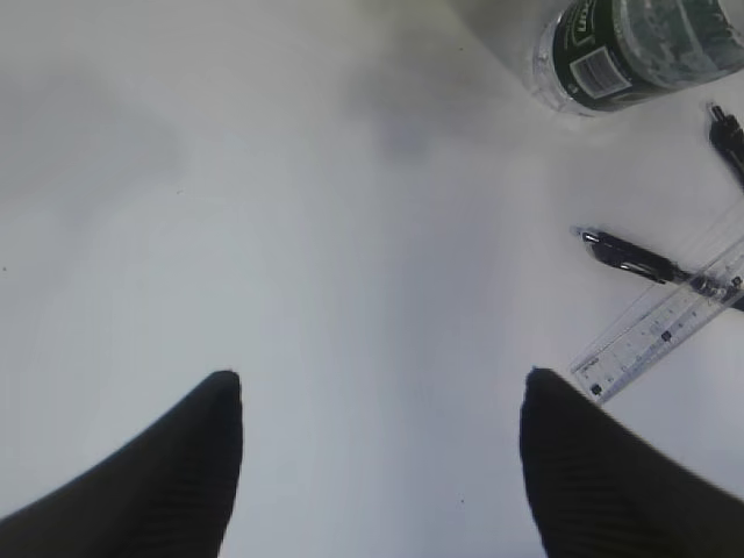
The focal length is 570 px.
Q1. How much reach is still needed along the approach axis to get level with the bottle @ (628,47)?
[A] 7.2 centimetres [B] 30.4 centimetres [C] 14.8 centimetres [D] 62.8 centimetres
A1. C

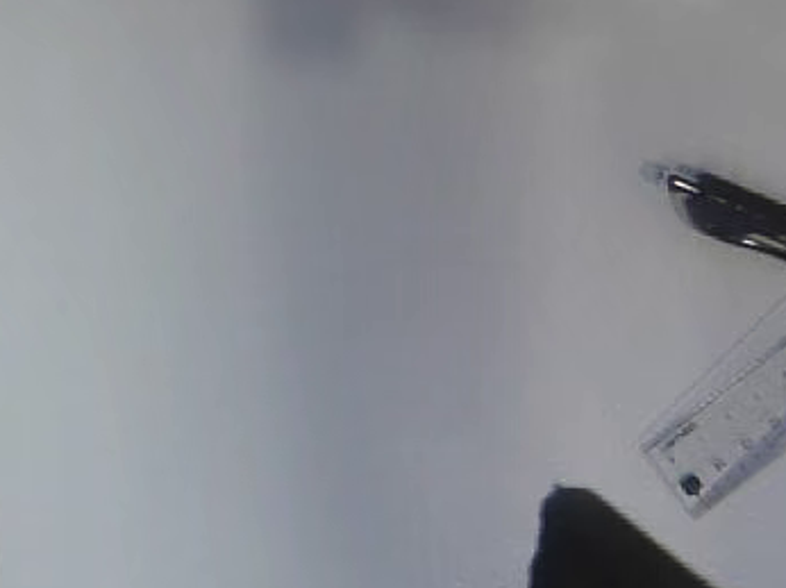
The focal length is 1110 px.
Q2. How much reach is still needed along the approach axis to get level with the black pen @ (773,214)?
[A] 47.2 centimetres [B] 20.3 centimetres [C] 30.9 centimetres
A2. B

